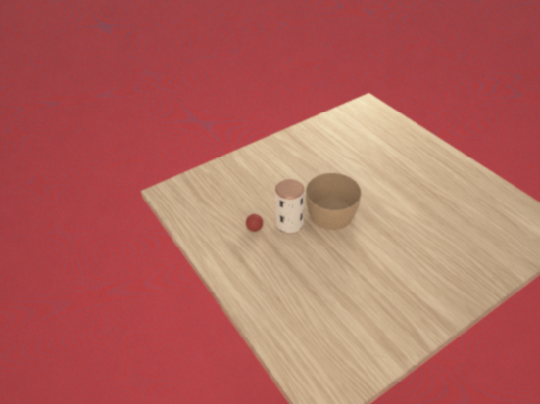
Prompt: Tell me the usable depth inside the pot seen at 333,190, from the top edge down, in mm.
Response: 77

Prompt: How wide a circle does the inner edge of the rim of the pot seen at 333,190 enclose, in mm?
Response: 128

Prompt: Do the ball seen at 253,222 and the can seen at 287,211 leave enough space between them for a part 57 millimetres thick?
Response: no

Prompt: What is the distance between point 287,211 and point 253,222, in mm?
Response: 90

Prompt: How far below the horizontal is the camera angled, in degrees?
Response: 45

